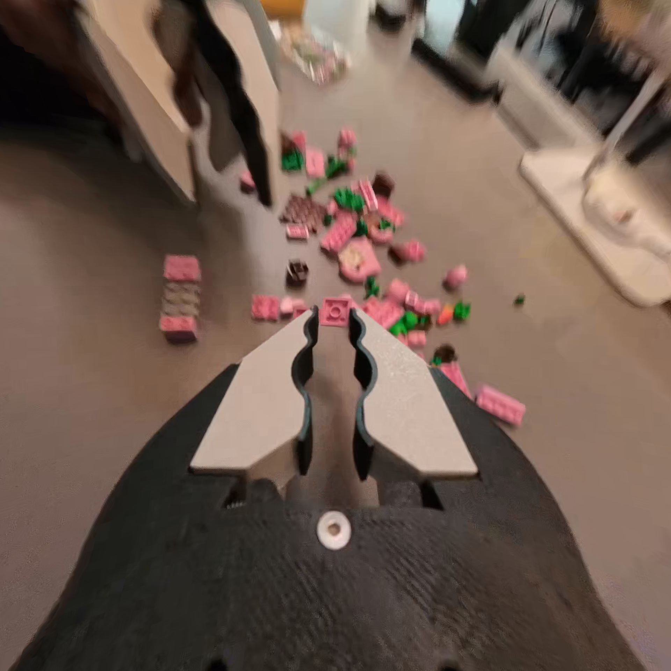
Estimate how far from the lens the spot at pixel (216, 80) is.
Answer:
14.5 cm or so.
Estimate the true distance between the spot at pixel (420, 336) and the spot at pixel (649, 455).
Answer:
Somewhere around 19.8 cm.
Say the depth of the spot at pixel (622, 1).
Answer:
Looks like 23.3 cm.
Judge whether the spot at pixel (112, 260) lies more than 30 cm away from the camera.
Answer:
no
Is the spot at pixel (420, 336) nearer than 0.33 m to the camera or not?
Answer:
yes
